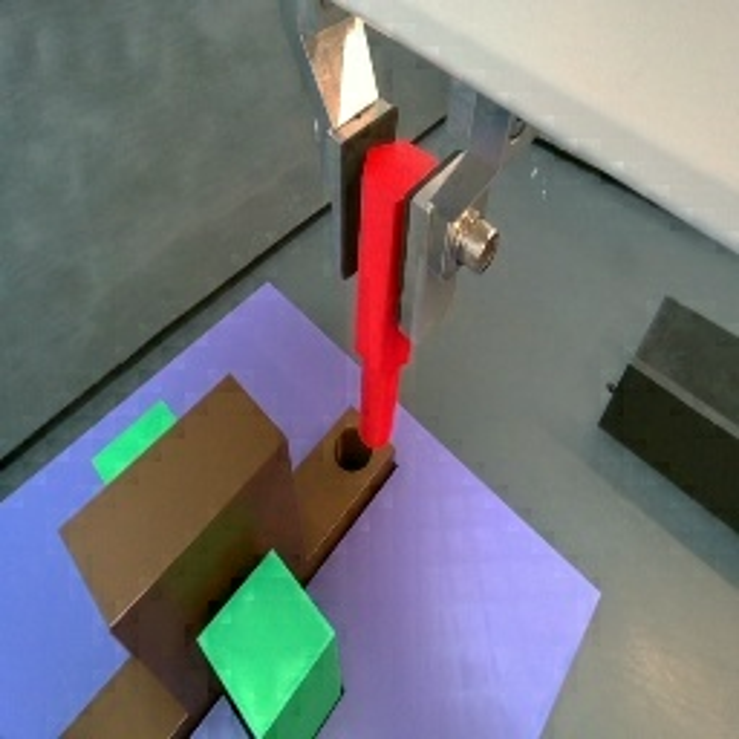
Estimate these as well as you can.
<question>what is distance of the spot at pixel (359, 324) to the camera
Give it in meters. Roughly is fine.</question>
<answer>about 0.16 meters</answer>
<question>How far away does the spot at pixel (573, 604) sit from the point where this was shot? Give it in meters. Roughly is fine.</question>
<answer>about 0.19 meters</answer>
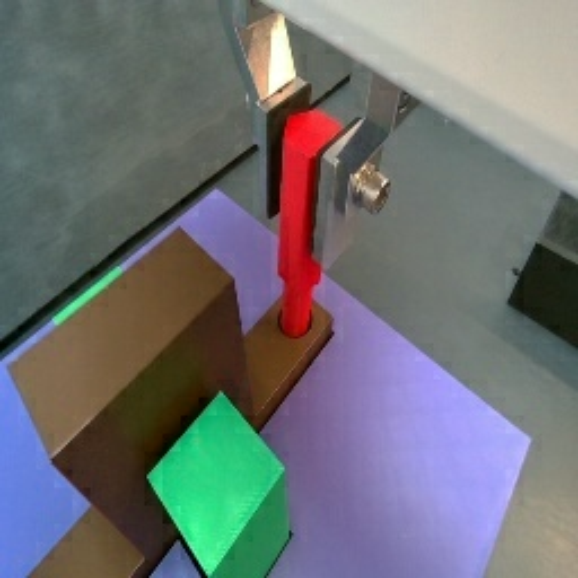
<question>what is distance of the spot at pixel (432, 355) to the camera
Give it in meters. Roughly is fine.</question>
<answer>about 0.25 meters</answer>
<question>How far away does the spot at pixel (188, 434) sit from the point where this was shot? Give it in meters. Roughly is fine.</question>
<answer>about 0.11 meters</answer>
